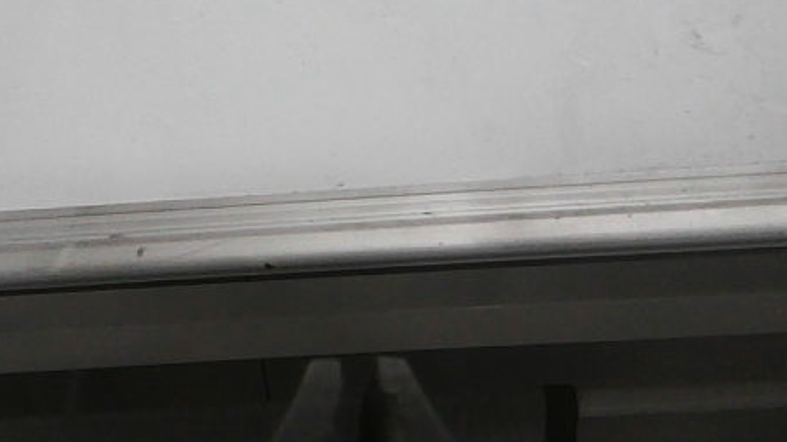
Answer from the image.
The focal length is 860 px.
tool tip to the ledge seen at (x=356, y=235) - 110 millimetres
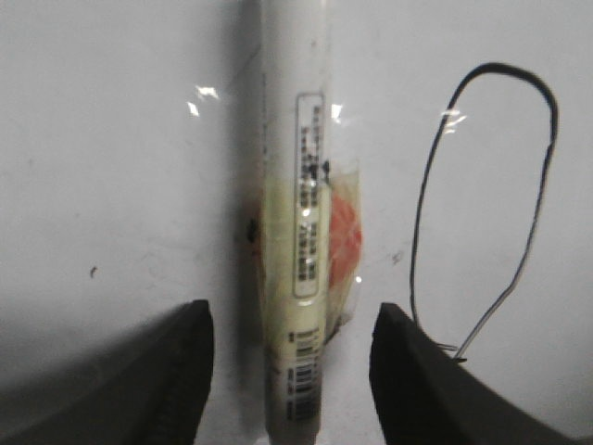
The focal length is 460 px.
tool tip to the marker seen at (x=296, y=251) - 29 millimetres
